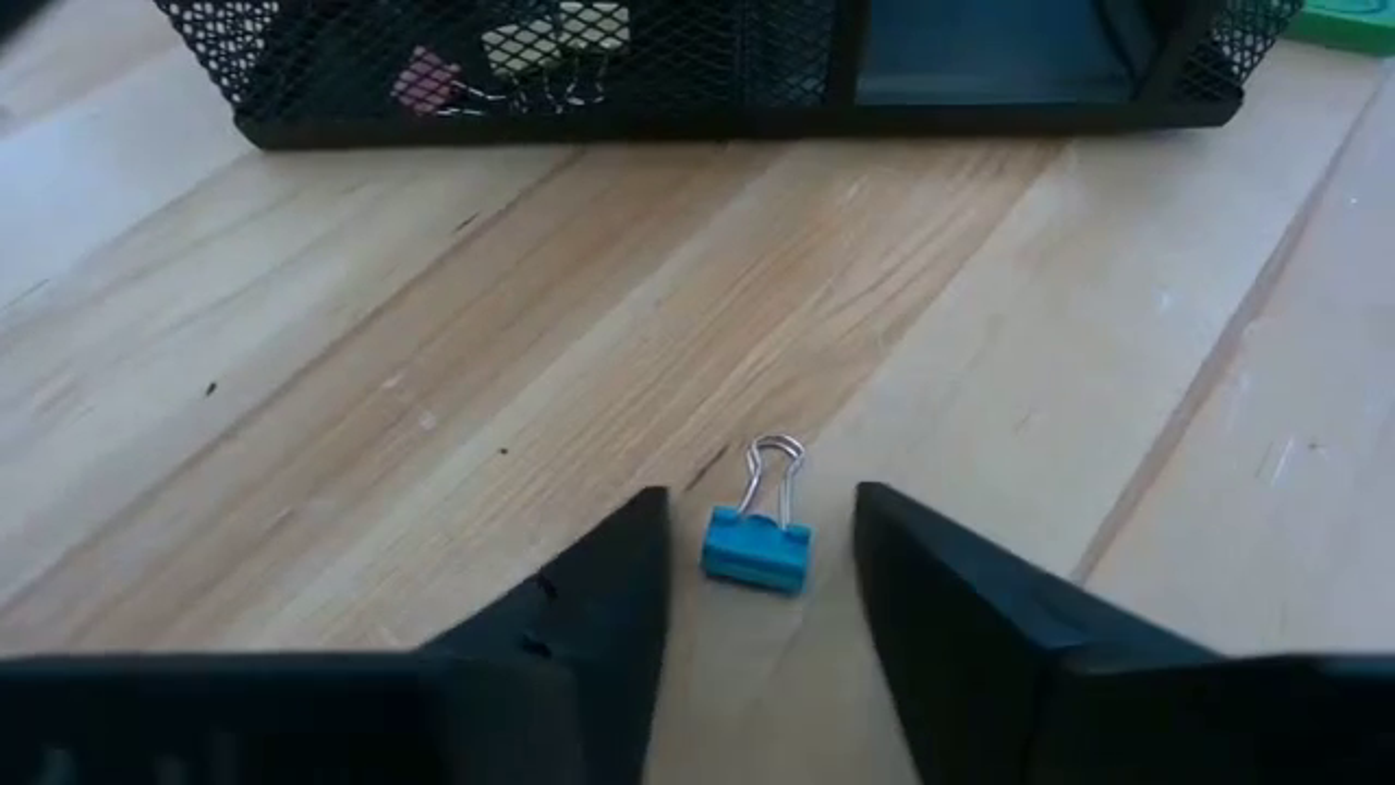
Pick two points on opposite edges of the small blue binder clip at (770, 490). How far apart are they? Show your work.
True size ≈ 2.1 cm
Edges: (750, 583), (782, 436)
Size in pixels = √((782 − 750)² + (583 − 436)²) = 150 px
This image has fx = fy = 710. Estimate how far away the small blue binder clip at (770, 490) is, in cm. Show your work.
Depth = focal length × true size / size in pixels = 710 × 2.1 / 150 = 9.9 cm
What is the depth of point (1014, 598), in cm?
6.7
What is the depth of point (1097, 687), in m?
0.051
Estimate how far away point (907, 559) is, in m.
0.083
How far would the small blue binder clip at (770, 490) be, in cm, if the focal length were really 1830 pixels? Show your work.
Depth = focal length × true size / size in pixels = 1830 × 2.1 / 150 = 25.6 cm
